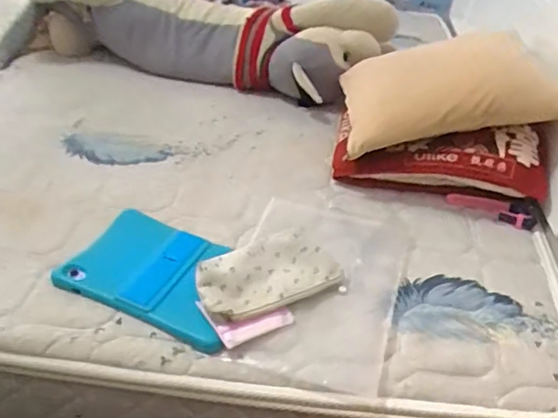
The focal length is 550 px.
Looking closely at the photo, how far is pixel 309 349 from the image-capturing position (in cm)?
69.5

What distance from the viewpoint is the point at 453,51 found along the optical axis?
1188 mm

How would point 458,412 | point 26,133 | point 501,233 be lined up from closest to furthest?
point 458,412
point 501,233
point 26,133

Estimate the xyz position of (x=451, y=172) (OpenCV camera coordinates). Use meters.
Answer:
(0.298, -0.062, 0.947)

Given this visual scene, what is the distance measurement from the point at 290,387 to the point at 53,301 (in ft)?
1.114

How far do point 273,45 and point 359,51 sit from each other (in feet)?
0.779

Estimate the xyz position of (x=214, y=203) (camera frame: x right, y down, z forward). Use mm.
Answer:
(-109, -9, 931)

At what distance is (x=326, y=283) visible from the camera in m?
0.776

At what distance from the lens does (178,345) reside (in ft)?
2.263

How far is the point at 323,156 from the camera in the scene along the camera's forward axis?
1.090 meters

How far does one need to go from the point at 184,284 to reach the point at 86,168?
383mm

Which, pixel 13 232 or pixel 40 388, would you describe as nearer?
pixel 40 388

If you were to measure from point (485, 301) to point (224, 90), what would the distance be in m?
0.957

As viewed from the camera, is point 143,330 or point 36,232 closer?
point 143,330

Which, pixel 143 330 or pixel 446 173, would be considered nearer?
pixel 143 330

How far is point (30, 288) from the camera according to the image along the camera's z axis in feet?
2.485

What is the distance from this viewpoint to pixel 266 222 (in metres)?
0.870

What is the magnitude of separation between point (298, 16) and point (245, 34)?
8.82 inches

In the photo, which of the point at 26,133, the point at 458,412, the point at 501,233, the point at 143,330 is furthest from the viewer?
the point at 26,133

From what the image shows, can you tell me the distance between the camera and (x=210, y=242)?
0.827 metres

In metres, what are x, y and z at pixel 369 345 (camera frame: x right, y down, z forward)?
(0.116, 0.173, 0.701)

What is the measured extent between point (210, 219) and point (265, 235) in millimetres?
121

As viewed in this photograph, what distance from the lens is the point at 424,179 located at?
0.971 meters
